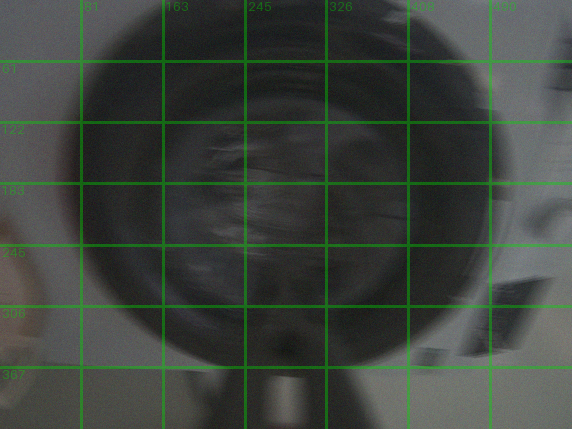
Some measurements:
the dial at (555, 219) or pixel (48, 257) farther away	Pixel (48, 257).
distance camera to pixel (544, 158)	444 mm.
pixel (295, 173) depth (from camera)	478 mm.
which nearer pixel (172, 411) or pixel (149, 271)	Pixel (149, 271).
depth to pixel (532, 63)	401 mm.
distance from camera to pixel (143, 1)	369 mm.
